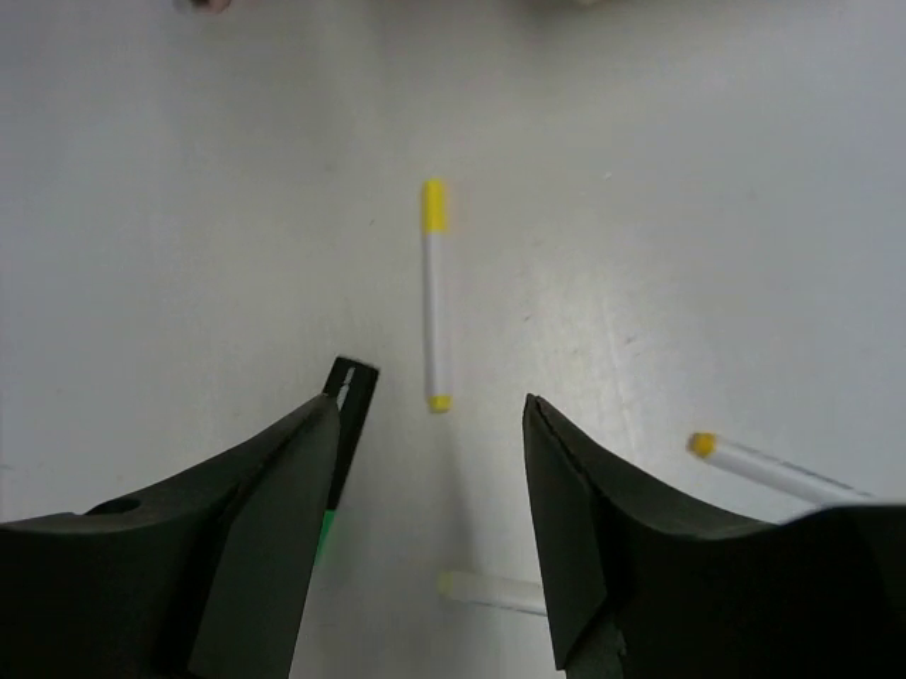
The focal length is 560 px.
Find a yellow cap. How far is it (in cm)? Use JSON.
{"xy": [432, 191], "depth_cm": 29.7}
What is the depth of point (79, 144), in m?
0.324
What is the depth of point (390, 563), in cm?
27.0
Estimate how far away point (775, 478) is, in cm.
26.1
